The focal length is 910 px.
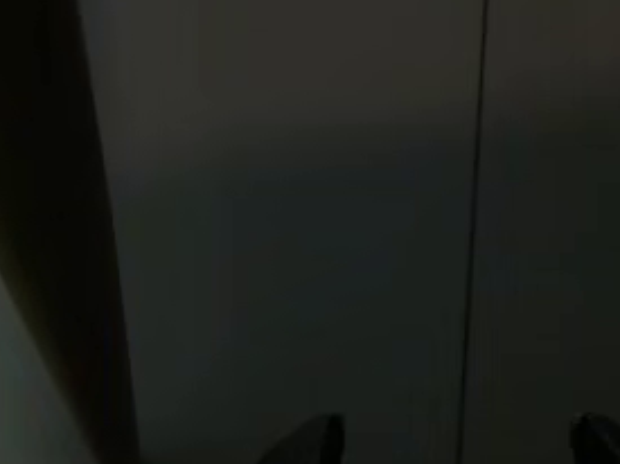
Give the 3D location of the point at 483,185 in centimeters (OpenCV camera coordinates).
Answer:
(14.2, -3.7, 73.8)

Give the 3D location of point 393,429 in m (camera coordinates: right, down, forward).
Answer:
(0.063, 0.149, 0.668)

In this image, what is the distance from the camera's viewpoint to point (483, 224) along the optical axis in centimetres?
72.5

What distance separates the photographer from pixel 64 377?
0.444 meters

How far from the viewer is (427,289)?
2.324ft

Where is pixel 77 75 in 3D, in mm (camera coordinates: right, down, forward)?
(-65, -44, 269)

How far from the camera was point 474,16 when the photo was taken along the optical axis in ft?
2.613

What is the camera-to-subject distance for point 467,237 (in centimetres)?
72.2

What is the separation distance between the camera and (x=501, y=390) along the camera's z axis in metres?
0.673

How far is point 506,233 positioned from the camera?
721 mm

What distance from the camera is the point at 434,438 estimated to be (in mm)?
663

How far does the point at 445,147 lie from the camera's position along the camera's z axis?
2.470 ft
